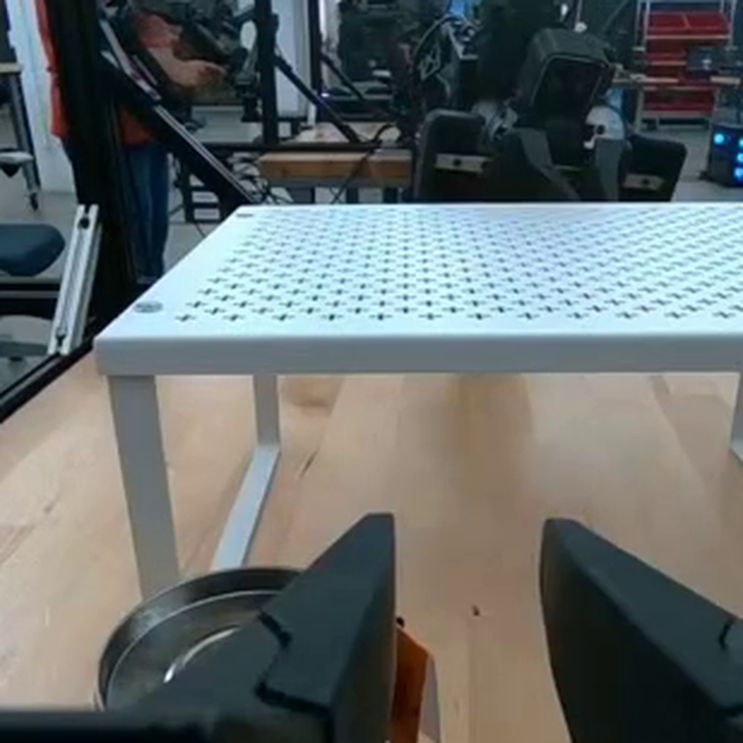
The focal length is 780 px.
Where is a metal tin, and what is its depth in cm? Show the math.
Location: (200, 611)
Opposite edges: (97, 685), (253, 568)
Size in the image = √((253 − 97)² + (685 − 568)²) = 195 px
Physical size ≈ 5.5 cm
Distance from the camera = focal length × physical size ÷ size in the image = 780 × 5.5 ÷ 195 = 22.0 cm
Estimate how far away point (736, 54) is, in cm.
446.0
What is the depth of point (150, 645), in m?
0.210
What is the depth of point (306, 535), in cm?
41.7
